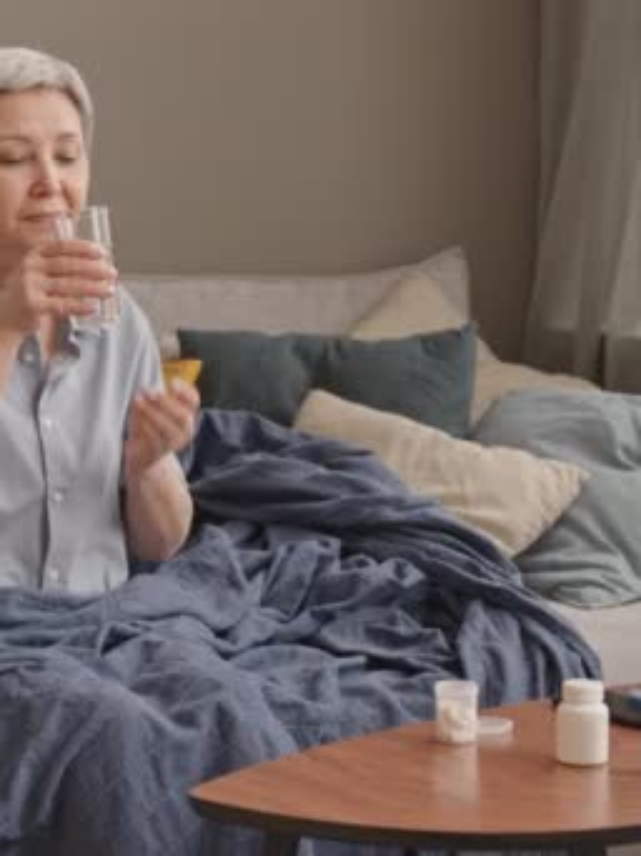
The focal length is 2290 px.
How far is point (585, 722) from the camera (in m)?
2.145
